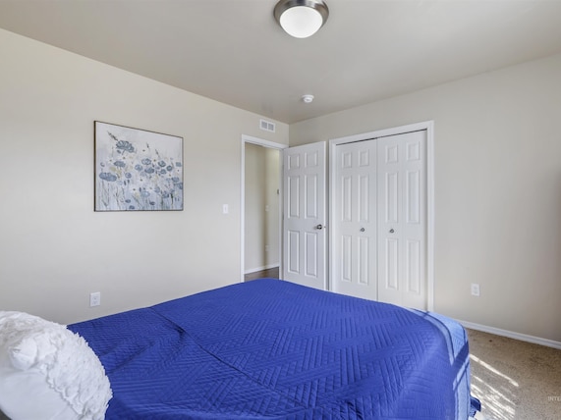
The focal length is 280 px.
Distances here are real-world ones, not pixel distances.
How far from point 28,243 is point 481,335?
3.92 m

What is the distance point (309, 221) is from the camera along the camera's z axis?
393 centimetres

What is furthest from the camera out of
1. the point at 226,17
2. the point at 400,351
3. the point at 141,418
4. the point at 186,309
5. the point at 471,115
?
the point at 471,115

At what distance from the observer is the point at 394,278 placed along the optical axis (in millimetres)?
3197

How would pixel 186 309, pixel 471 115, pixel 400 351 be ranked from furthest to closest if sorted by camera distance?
pixel 471 115, pixel 186 309, pixel 400 351

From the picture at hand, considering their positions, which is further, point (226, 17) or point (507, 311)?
point (507, 311)

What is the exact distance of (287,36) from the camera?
2108mm

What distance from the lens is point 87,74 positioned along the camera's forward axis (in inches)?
95.8

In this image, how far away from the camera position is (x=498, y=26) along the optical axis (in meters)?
1.99

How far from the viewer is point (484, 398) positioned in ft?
5.64

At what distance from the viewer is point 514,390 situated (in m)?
1.80

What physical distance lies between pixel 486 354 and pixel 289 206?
276cm

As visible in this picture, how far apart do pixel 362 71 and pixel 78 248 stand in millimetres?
2991

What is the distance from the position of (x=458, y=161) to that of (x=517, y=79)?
819mm

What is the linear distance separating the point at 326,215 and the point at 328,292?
6.42 ft

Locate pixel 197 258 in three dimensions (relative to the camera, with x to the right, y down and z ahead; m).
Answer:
(-0.95, 0.56, 3.21)

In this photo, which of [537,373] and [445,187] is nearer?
[537,373]

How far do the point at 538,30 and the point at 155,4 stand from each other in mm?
2699

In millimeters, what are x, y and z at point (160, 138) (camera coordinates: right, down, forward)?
(-1240, -735, 2900)

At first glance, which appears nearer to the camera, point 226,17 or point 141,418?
point 141,418

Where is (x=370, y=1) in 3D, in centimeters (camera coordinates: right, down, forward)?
(56, -130, 175)

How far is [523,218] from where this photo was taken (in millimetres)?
2487

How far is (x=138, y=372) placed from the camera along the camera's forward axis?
965 mm
